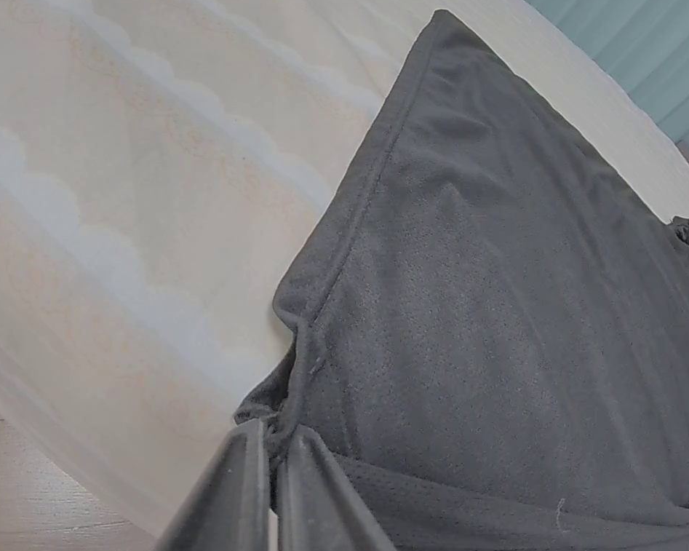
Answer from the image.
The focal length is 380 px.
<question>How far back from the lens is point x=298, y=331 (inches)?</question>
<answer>approx. 4.5 in</answer>
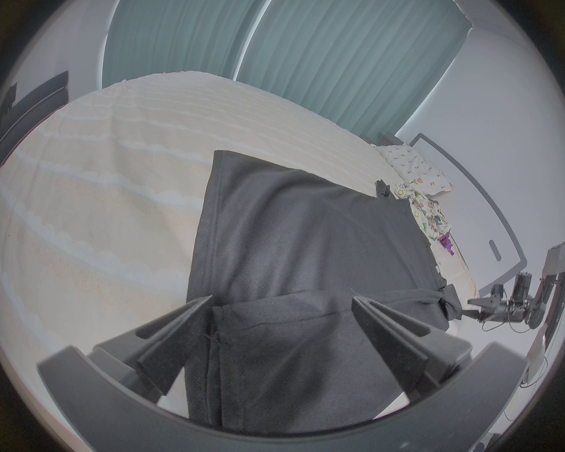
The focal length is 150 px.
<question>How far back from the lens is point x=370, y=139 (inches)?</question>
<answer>approx. 55.6 in</answer>
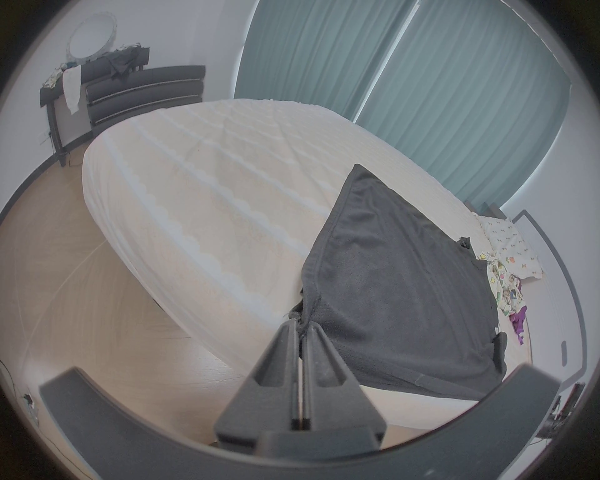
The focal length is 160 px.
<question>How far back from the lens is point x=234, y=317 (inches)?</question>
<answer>approx. 4.8 in</answer>
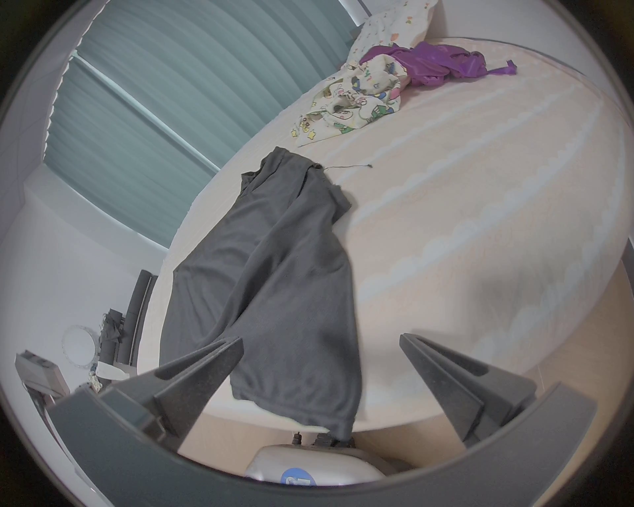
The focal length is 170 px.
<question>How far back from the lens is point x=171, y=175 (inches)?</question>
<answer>approx. 53.0 in</answer>
